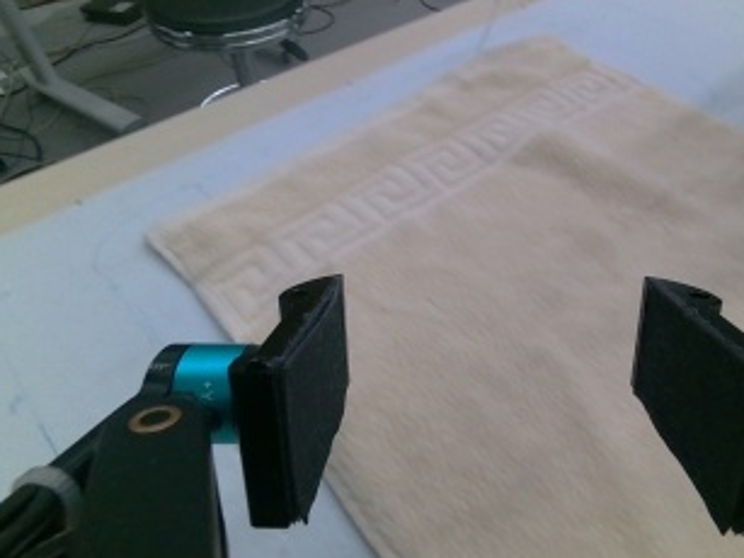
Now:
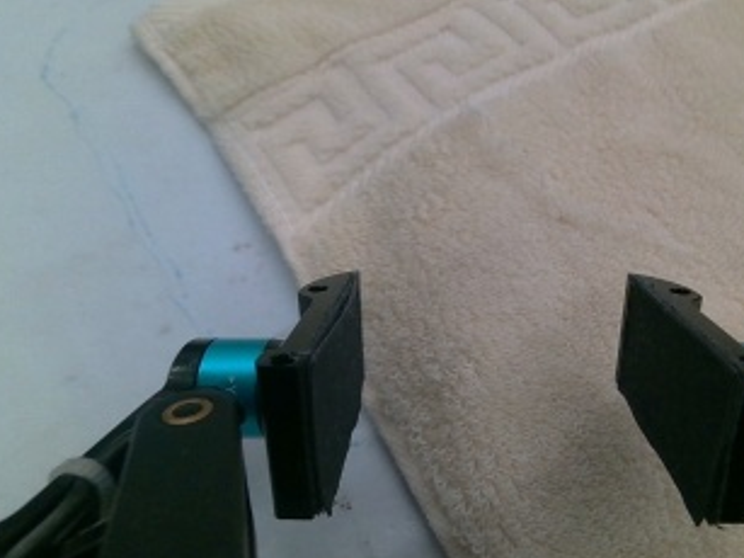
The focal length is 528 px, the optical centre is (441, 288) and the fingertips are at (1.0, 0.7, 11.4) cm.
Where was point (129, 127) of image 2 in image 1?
[146, 291]
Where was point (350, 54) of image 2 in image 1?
[268, 236]
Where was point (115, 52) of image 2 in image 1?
[135, 250]
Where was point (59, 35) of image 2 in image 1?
[101, 243]
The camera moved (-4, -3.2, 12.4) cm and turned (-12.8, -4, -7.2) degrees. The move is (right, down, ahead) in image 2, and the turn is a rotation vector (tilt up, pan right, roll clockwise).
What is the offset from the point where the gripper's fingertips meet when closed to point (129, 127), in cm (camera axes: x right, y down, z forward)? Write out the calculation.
Match in image 1: (146, 291)
Lens distortion: small
Without the rotation = (146, 291) rotated by (12.8, 4, 7.2) degrees = (194, 138)
Shift in x = 194 - 129 = 65 px
Pixels from centre = 194 - 441 = -247 px
Depth = (focal length * move right - pixels from centre * move ahead) / shift = (528 * (-4) - (-247) * 12.4) / 65 = (-2112 - (-3062.8)) / 65 = 950.8 / 65 = 14.6 cm
Right of the camera = (x - centre x) * depth / focal length = (129 - 441) * 14.6 / 528 = -8.6 cm
Down from the camera = (y - centre y) * depth / focal length = (127 - 288) * 14.6 / 528 = -4.5 cm
Offset = (right, down, depth) - fingertips = (-8.6, -4.5, 14.6) - (1.0, 0.7, 11.4) = (-9.6, -5.2, 3.2) cm
Between the fingers? no
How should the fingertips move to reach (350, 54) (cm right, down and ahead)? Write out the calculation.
Match in image 1: (268, 236)
Lens distortion: small
Without the rotation = (268, 236) rotated by (12.8, 4, 7.2) degrees = (316, 95)
Shift in y = 95 - 54 = 41 px
Pixels from centre = 95 - 288 = -193 px
Depth = (focal length * move down - pixels from centre * move ahead) / shift = (528 * (-3.2) - (-193) * 12.4) / 41 = (-1689.6 - (-2393.2)) / 41 = 703.6 / 41 = 17.2 cm
Right of the camera = (x - centre x) * depth / focal length = (350 - 441) * 17.2 / 528 = -3.0 cm
Down from the camera = (y - centre y) * depth / focal length = (54 - 288) * 17.2 / 528 = -7.6 cm
Offset = (right, down, depth) - fingertips = (-3.0, -7.6, 17.2) - (1.0, 0.7, 11.4) = (-4.0, -8.3, 5.8) cm
Between the fingers? no
